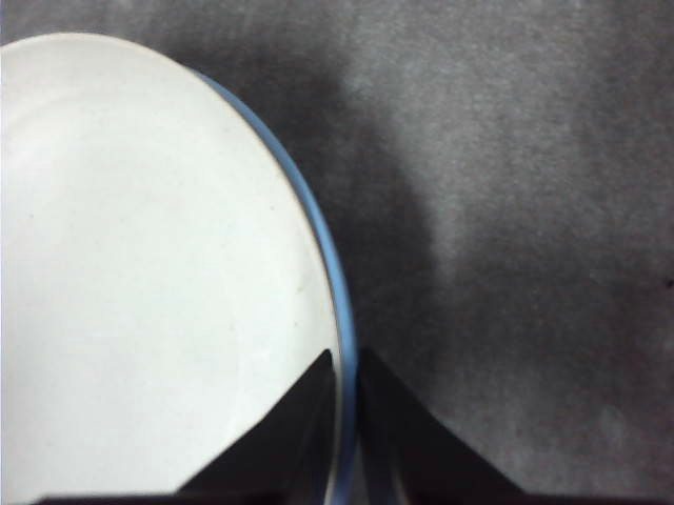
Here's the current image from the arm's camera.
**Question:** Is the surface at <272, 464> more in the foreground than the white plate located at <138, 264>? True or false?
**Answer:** True

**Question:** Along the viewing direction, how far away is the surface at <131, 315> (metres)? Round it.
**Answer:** The depth is 0.16 metres.

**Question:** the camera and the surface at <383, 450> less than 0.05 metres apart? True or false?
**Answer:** False

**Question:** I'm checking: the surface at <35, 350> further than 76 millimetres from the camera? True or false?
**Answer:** True

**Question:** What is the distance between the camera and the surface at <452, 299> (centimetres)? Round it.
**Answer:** About 14 centimetres from the camera.

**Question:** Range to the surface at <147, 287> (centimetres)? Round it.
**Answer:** Maybe 16 centimetres.

